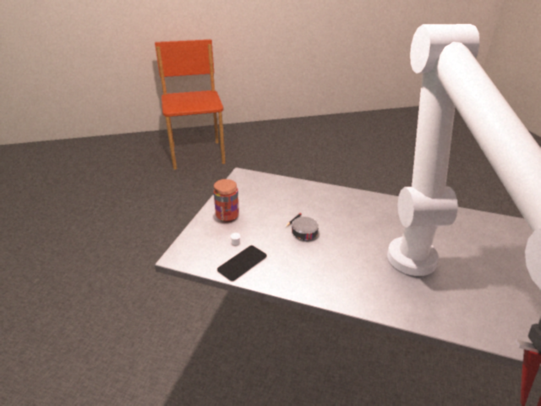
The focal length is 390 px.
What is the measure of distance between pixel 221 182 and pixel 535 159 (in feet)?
2.84

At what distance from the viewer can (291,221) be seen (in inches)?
51.43

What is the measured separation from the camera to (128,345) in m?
1.77

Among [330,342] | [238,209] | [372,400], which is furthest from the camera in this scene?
[330,342]

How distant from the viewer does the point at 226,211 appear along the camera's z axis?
1.29 metres

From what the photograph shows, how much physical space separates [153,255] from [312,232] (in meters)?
1.32

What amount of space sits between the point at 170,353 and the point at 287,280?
0.92 meters

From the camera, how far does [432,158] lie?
0.98m

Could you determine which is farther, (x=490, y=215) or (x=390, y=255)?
(x=490, y=215)

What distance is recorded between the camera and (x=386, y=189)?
112.15 inches

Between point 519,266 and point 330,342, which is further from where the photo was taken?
point 330,342

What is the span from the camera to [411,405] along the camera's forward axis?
155.1 centimetres

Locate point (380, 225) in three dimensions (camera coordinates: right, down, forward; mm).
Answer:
(364, 74, 1305)

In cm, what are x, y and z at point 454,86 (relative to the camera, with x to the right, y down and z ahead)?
(39.6, -25.0, 85.0)

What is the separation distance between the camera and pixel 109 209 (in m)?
2.62

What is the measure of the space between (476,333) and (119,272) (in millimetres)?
1772

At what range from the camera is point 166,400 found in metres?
1.56
